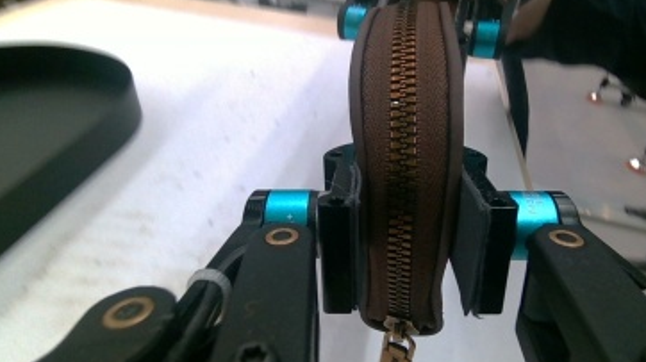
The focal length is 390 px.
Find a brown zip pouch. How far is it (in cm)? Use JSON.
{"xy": [405, 74], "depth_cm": 8.7}
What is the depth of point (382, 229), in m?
0.092
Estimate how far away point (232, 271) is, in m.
0.075
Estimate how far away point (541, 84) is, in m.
1.855
